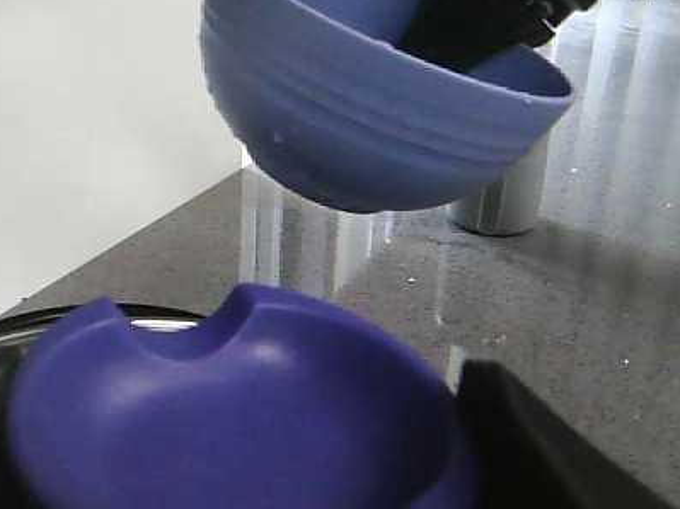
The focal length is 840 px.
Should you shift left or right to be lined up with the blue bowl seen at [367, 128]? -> right
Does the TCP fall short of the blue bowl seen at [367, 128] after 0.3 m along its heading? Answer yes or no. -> No
